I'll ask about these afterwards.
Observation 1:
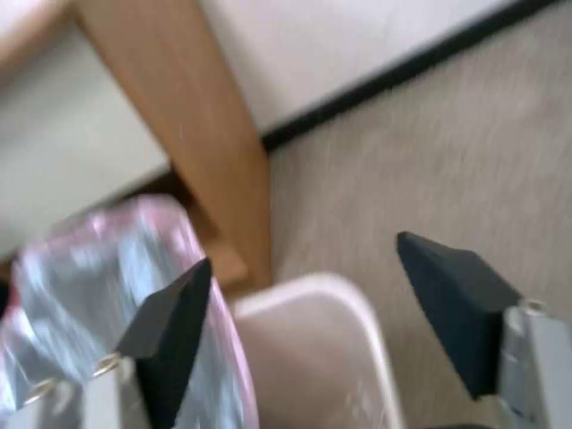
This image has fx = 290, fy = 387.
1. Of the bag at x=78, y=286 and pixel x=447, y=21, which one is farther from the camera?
Out of pixel x=447, y=21 and the bag at x=78, y=286, the one further from the camera is pixel x=447, y=21.
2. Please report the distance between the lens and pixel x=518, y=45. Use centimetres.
From the look of it, pixel x=518, y=45 is 63cm from the camera.
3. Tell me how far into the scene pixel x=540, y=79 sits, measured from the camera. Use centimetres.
From where the picture was taken, pixel x=540, y=79 is about 57cm away.
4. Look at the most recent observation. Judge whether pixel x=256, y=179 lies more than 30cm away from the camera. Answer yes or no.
Yes
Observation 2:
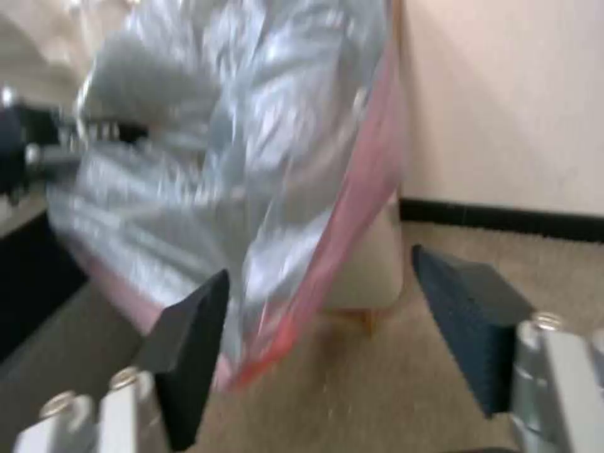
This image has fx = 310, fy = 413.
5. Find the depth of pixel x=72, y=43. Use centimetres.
Pixel x=72, y=43 is at a depth of 43cm.
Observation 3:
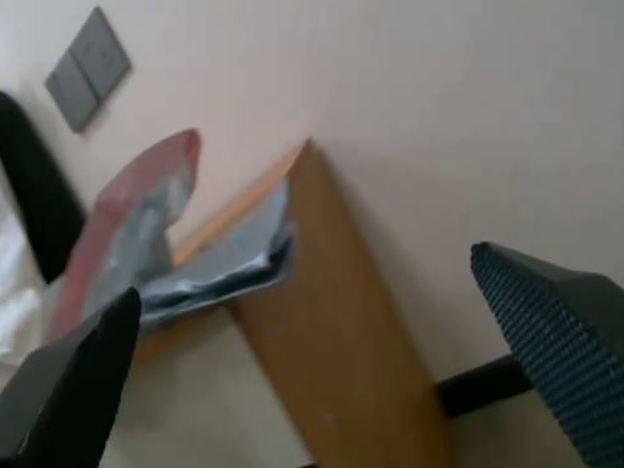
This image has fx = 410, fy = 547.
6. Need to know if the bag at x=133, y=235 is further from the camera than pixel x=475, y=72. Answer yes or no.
No
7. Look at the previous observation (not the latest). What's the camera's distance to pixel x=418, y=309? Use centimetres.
In camera coordinates, pixel x=418, y=309 has a depth of 68cm.
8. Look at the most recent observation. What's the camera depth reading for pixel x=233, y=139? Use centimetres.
Seen from the camera, pixel x=233, y=139 lies at a depth of 67cm.
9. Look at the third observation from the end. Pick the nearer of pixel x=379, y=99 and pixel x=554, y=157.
Looking at pixel x=379, y=99 and pixel x=554, y=157, what sits nearer the lens is pixel x=554, y=157.
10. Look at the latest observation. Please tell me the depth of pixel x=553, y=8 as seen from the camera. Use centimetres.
The estimated depth of pixel x=553, y=8 from the camera is 51cm.
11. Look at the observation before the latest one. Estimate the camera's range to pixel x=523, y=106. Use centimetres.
Seen from the camera, pixel x=523, y=106 lies at a depth of 64cm.
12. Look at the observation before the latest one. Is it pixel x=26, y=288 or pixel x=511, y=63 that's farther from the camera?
Of pixel x=26, y=288 and pixel x=511, y=63, the more distant from the viewpoint is pixel x=511, y=63.
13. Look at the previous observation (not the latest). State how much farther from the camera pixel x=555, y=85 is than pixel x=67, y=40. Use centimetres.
From the camera, pixel x=555, y=85 is more distant than pixel x=67, y=40 by 18cm.
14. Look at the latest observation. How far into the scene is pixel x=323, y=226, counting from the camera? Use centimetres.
The scene depth at pixel x=323, y=226 is 56cm.
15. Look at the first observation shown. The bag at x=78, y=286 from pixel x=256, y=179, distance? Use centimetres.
distance from the bag at x=78, y=286 to pixel x=256, y=179 is roughly 46cm
